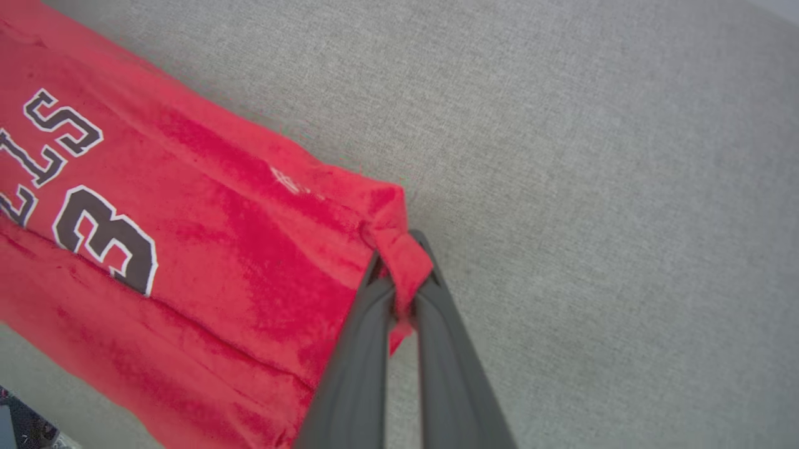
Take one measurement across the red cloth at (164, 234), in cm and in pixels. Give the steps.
Physical size: about 18.0 cm
Edges: (89, 383), (227, 112)
Apparent size = sqrt((227 - 89)^2 + (383 - 112)^2) = 304 px
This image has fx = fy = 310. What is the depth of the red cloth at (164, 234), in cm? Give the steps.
Distance = focal length * physical size / apparent size = 310 * 18.0 / 304 = 18.4 cm
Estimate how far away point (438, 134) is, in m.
0.18
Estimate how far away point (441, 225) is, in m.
0.17
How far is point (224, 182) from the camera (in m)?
0.18
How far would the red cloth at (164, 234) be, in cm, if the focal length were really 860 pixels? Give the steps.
Distance = focal length * physical size / apparent size = 860 * 18.0 / 304 = 50.9 cm
